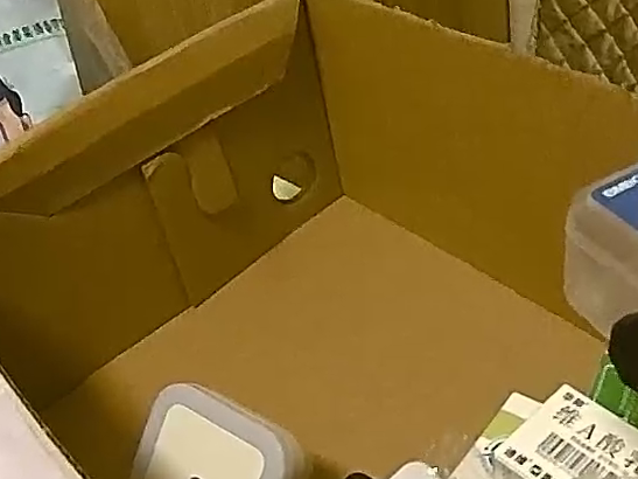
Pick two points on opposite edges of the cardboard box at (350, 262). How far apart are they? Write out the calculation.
Actual span ≈ 20.5 cm
Endpoints: (221, 22), (451, 447)
Span in pixels = √((451 - 221)² + (447 - 22)²) = 483 px
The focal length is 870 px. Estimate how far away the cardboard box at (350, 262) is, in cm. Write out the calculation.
Depth = focal length × actual span / span in pixels = 870 × 20.5 / 483 = 36.9 cm
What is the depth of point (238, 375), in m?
0.388
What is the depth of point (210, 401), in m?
0.305
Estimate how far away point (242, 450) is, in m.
0.294
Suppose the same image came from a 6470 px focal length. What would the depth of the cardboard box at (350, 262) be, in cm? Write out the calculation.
Depth = focal length × actual span / span in pixels = 6470 × 20.5 / 483 = 274.6 cm
